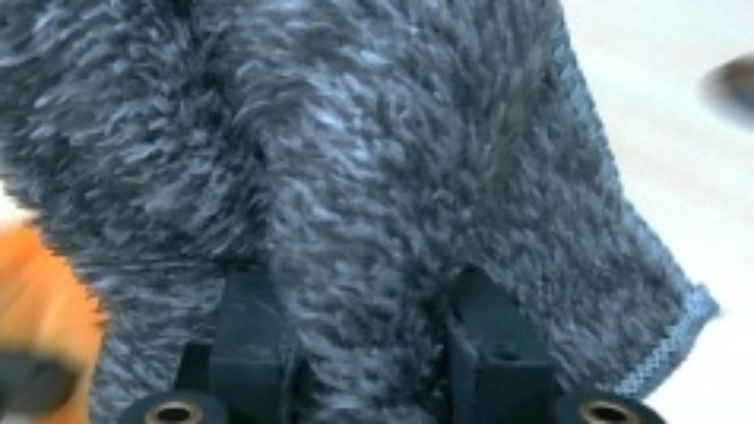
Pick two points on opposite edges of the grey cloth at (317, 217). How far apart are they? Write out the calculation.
Real span ≈ 7.6 cm
Edge pixels: (107, 306), (589, 104)
Span in pixels = √((589 - 107)² + (306 - 104)²) = 523 px
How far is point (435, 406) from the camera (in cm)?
8.4
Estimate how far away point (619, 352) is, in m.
0.114
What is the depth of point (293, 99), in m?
0.082
